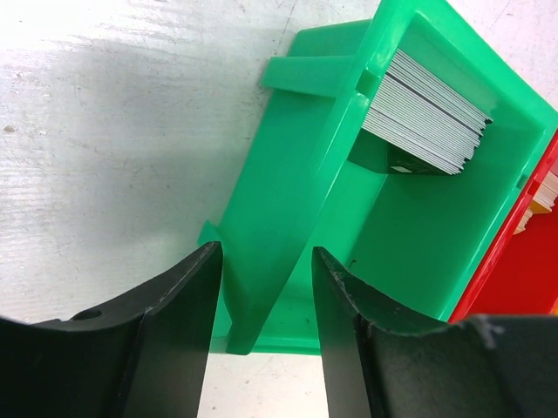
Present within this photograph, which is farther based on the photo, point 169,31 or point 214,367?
point 214,367

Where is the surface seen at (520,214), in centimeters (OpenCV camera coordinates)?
(12.3, 0.1, 17.1)

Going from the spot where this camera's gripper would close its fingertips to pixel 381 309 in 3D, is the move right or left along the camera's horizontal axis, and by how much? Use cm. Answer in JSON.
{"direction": "right", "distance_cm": 2.9}

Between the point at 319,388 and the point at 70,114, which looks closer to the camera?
the point at 70,114

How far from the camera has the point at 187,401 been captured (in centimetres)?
9.9

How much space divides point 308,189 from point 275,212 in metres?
0.022

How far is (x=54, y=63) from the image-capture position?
136 millimetres

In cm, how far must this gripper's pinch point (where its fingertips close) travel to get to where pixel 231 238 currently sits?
2.5

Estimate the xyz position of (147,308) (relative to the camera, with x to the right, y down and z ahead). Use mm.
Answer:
(-30, 22, 78)

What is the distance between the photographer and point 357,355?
0.064 meters

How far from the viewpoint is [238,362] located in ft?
0.783

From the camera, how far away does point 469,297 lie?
18.0 centimetres

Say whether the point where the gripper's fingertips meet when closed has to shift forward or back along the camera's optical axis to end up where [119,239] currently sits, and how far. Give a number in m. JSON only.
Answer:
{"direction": "forward", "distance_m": 0.023}

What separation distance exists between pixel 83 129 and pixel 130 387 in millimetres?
124

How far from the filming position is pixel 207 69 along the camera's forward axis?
161 millimetres

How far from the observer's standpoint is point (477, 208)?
6.82 inches

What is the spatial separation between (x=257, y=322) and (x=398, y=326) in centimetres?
7.0

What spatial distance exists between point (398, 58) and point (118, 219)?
0.147 meters

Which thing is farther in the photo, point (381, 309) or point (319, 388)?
point (319, 388)

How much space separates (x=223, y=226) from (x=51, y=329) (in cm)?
14.3

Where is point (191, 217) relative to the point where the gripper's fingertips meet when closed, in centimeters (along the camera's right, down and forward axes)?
(-4.1, -1.5, 3.5)

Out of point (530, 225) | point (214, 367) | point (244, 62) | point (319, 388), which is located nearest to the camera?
point (244, 62)

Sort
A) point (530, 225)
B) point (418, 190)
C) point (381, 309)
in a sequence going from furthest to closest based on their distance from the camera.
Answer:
point (530, 225) → point (418, 190) → point (381, 309)

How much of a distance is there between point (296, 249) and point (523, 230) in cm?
22.7

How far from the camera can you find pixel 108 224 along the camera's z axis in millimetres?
168

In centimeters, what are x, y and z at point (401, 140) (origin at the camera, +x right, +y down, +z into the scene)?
(5.6, -3.3, 15.4)

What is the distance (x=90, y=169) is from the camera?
156 millimetres
